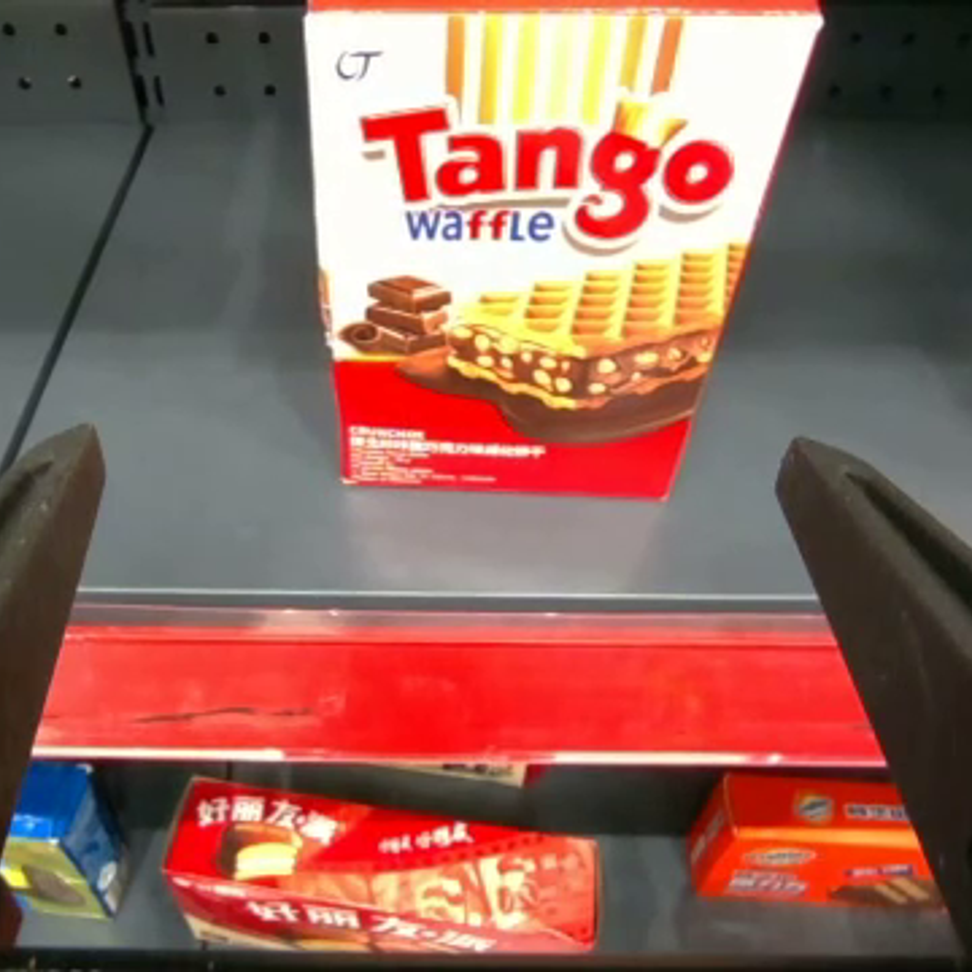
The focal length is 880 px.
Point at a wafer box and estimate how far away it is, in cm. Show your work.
Position in the image: (562, 244)
Endpoints: (319, 249), (749, 249)
Size in pixels = 749 − 319 = 430 px
Real size ≈ 9.7 cm
Depth = focal length × real size ÷ size in pixels = 880 × 9.7 ÷ 430 = 19.9 cm
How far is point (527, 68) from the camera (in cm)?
17.0
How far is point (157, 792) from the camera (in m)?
0.607
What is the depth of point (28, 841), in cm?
47.7
